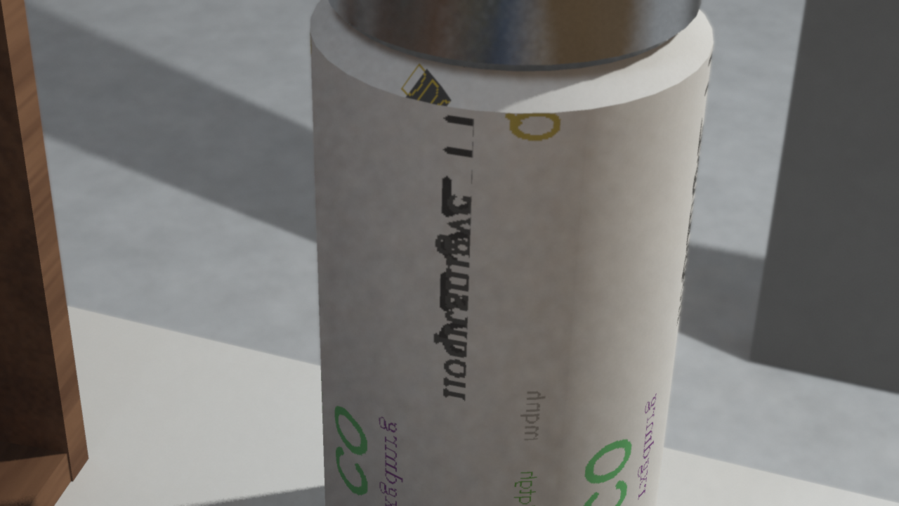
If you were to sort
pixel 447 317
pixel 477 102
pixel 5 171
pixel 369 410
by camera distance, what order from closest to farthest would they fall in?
pixel 477 102 → pixel 447 317 → pixel 369 410 → pixel 5 171

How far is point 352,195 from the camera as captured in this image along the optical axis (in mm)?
258

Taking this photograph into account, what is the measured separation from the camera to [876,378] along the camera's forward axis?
166.2 centimetres

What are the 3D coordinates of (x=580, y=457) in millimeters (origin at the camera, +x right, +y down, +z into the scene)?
(24, 38, 277)

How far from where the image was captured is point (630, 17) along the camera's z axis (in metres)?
0.235

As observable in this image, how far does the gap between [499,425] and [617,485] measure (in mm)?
33

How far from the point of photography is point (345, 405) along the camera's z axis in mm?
286

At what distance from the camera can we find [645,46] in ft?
0.788

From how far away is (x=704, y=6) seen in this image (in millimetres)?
2612

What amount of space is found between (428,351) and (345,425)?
3.5cm

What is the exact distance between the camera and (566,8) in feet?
0.754

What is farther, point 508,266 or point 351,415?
point 351,415

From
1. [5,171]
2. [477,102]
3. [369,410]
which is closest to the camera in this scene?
[477,102]

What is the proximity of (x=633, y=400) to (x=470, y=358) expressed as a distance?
0.120ft

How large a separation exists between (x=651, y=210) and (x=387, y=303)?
49 millimetres

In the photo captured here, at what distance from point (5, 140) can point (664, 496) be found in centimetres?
17.3

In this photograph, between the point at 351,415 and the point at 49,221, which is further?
the point at 49,221

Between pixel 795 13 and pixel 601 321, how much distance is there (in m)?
2.441

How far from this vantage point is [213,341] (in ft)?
1.340

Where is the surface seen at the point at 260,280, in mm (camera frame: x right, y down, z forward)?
(-235, 34, 1836)

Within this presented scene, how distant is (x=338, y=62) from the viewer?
0.817 feet

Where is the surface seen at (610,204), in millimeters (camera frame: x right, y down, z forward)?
(27, -8, 249)

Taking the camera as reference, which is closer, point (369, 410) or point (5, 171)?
point (369, 410)
